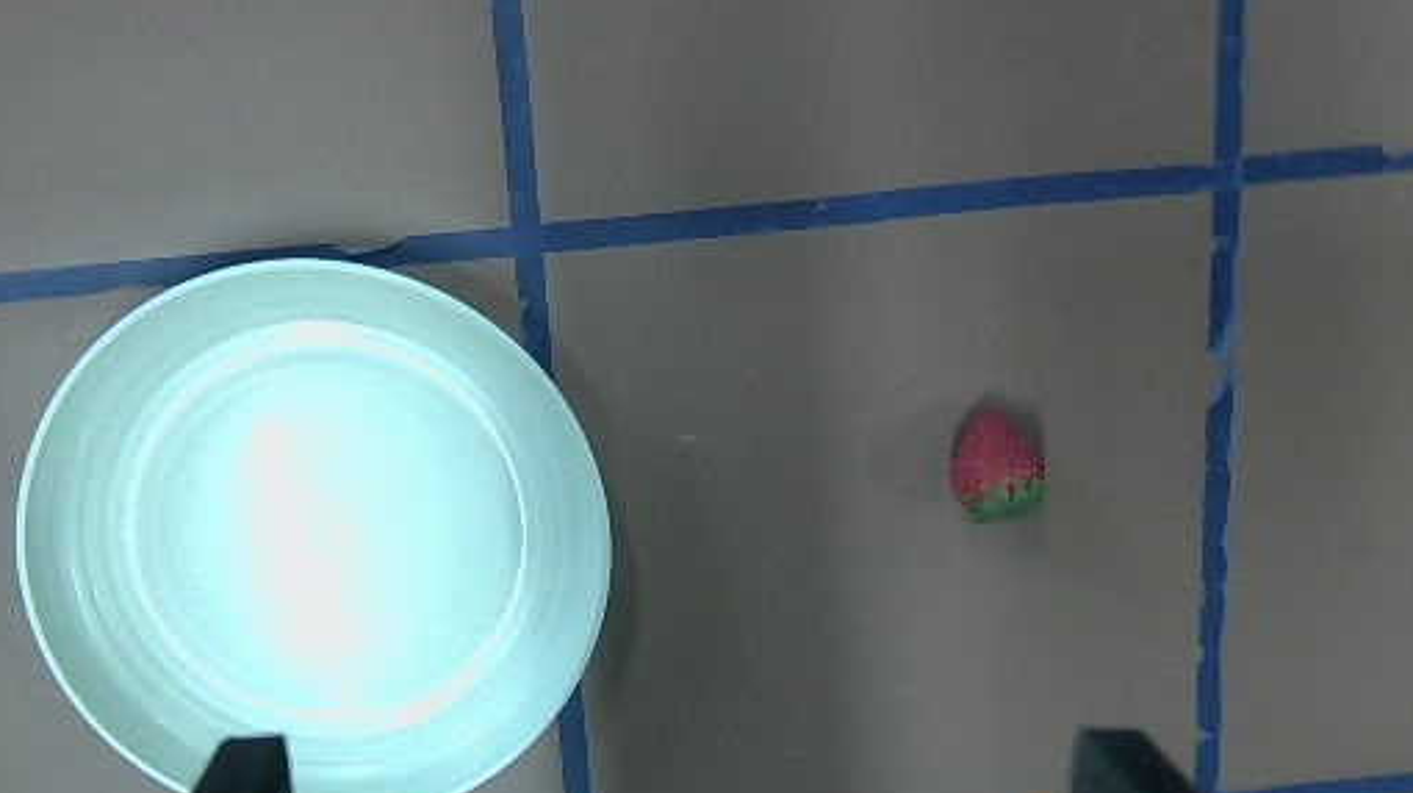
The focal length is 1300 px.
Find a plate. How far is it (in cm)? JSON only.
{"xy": [314, 525], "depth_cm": 45.4}
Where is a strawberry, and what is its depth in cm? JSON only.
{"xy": [996, 464], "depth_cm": 44.1}
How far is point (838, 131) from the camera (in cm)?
43.4
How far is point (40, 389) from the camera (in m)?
0.445
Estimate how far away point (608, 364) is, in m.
0.449
